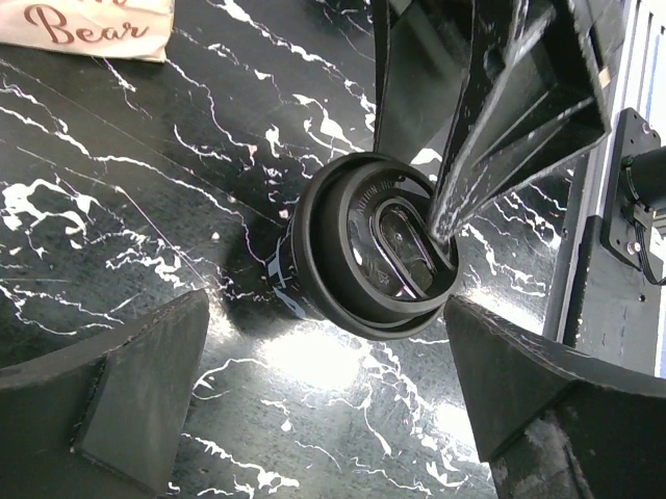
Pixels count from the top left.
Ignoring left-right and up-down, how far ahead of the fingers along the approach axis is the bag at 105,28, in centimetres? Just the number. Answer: 15.2
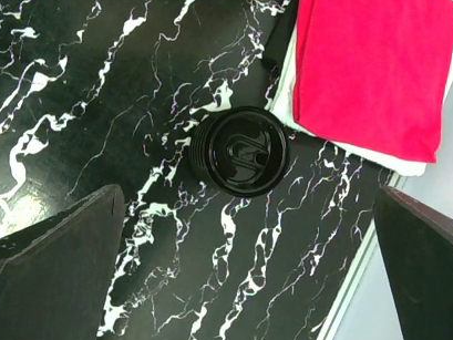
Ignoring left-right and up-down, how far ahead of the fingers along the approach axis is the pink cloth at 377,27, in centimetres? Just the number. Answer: 35.5
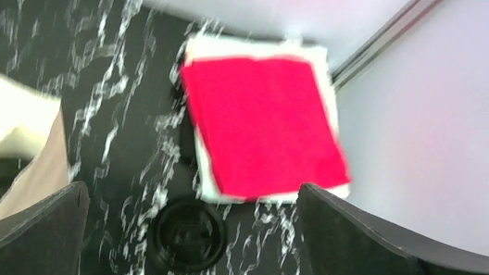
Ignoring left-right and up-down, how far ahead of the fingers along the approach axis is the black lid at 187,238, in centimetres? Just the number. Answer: 11.2
